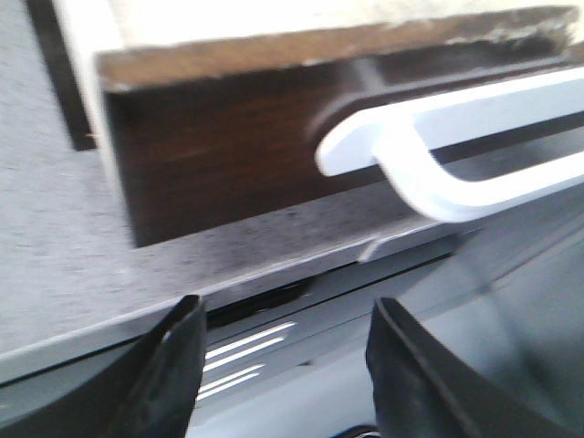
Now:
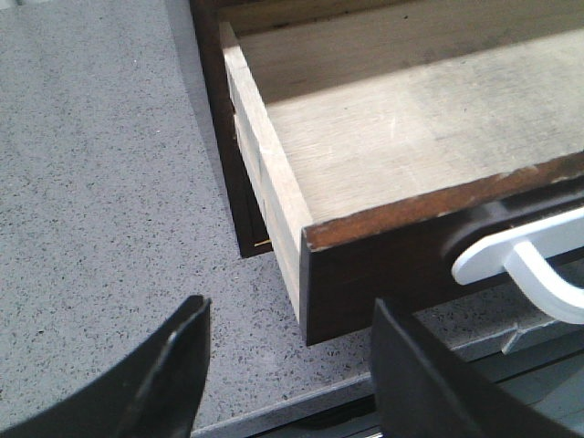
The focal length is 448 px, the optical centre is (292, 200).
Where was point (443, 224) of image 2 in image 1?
[310, 87]
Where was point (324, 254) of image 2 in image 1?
[130, 99]
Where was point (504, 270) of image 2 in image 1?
[377, 162]
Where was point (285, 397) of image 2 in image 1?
[125, 311]
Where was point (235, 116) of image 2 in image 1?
out of view
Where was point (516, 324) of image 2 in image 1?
[374, 234]
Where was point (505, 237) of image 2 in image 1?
[382, 116]
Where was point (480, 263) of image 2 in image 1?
[351, 148]
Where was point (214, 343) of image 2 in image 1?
[34, 252]
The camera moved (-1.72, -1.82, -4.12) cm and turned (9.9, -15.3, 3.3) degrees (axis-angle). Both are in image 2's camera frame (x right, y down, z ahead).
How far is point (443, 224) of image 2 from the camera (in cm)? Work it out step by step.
Match in image 1: (310, 87)
Lens distortion: small
Without the rotation = (310, 87) rotated by (-9.9, 15.3, -3.3) degrees = (427, 159)
Shift in y = 159 - 224 = -65 px
Pixels from centre = 159 - 200 = -41 px
Depth = (focal length * move down - pixels from centre * move ahead) / shift = (448 * (-1.82) - (-41) * (-4.12)) / (-65) = (-815.36 - 168.92) / (-65) = -984.28 / (-65) = 15.1 cm
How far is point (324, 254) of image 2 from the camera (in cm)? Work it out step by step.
Match in image 1: (130, 99)
Lens distortion: small
Without the rotation = (130, 99) rotated by (-9.9, 15.3, -3.3) degrees = (255, 187)
Shift in x = 255 - 324 = -69 px
Pixels from centre = 255 - 292 = -37 px
Depth = (focal length * move right - pixels from centre * move ahead) / shift = (448 * (-1.72) - (-37) * (-4.12)) / (-69) = (-770.56 - 152.44) / (-69) = -923 / (-69) = 13.4 cm
